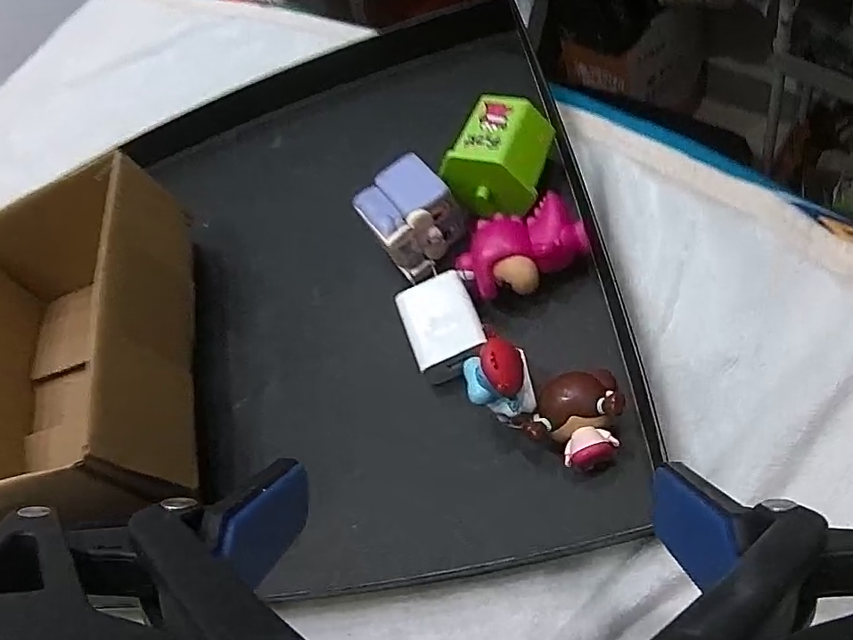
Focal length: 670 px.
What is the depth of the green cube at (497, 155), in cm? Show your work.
Real span: about 5.0 cm
Endpoints: (458, 131), (540, 181)
Apparent span = sqrt((540 - 458)^2 + (181 - 131)^2) = 96 px
Distance from the camera = focal length * real span / apparent span = 670 * 5.0 / 96 = 34.9 cm
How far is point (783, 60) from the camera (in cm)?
61.3
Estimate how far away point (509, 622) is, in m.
0.26
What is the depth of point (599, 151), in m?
0.36
